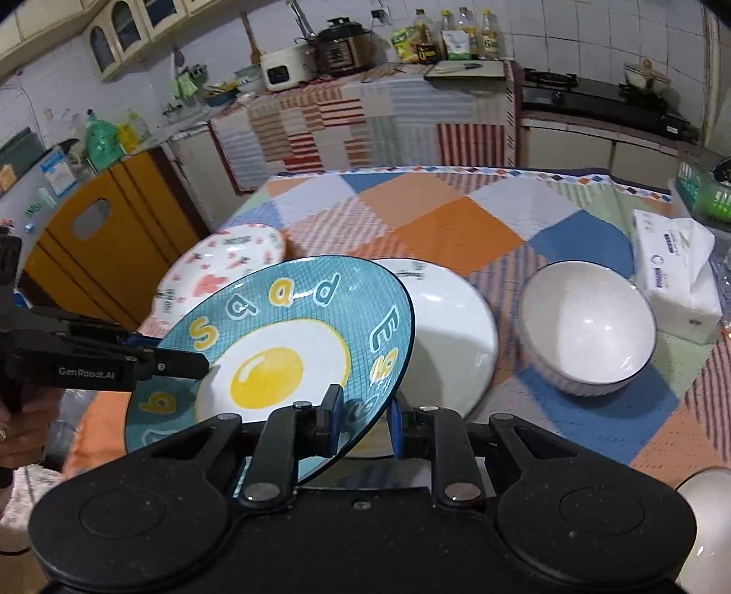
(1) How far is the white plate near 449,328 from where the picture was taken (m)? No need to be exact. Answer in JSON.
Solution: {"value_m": 0.29}
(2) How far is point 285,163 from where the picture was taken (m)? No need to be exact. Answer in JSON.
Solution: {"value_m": 1.44}
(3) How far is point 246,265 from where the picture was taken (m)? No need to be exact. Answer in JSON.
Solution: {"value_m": 0.45}
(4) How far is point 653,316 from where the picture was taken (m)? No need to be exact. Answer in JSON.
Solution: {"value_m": 0.20}
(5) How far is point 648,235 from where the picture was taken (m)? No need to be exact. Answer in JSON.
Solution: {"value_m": 0.26}
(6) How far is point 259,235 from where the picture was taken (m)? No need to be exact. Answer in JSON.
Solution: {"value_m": 0.46}
